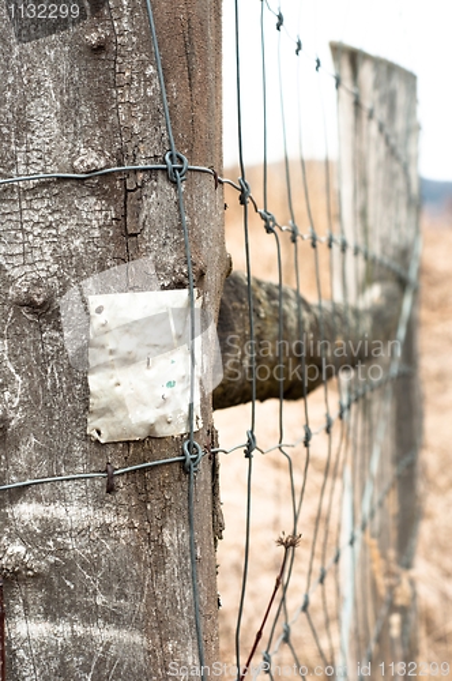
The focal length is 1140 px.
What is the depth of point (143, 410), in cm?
91.7
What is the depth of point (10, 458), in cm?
91.4
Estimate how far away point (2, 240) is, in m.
0.910
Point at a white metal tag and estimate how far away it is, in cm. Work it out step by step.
Location: (142, 365)
Edge pixels: (136, 439), (146, 292)
Apparent span = sqrt((146 - 136)**2 + (439 - 292)**2) = 147 px
True span ~ 11.9 cm
Depth = focal length * true span / apparent span = 1140 * 11.9 / 147 = 92.3 cm
